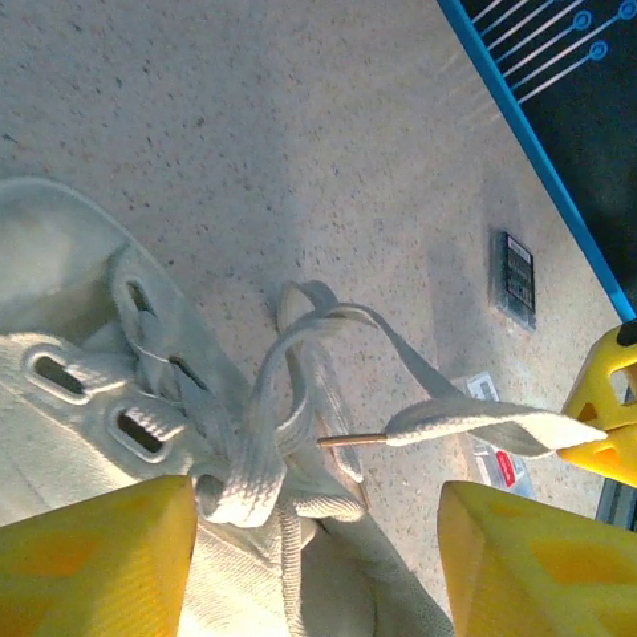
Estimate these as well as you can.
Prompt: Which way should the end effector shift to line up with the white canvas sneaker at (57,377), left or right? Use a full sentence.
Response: The white canvas sneaker at (57,377) lies to the gripper's left.

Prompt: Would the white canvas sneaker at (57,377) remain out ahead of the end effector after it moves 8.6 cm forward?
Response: No

